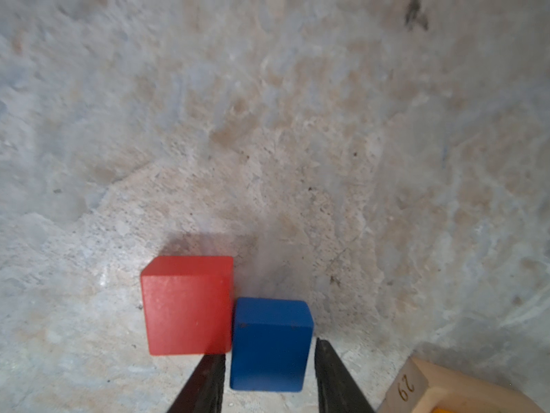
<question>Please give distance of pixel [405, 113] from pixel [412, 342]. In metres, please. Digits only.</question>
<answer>0.096</answer>
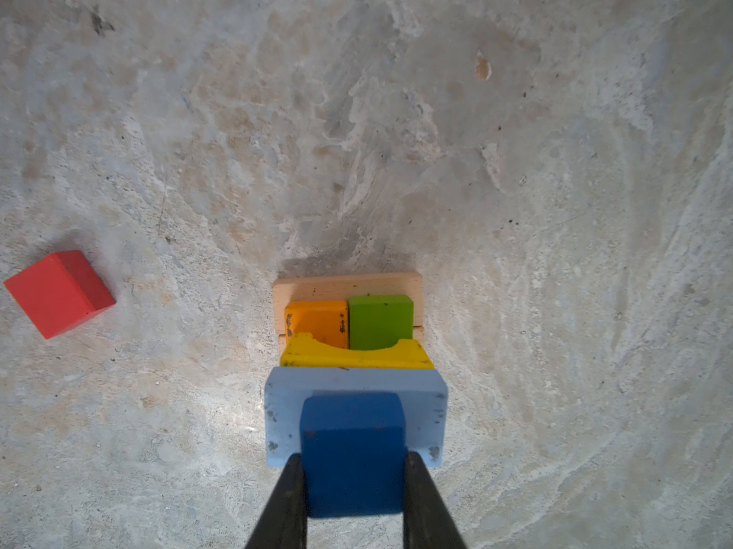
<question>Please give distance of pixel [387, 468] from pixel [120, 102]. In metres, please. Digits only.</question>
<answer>0.185</answer>
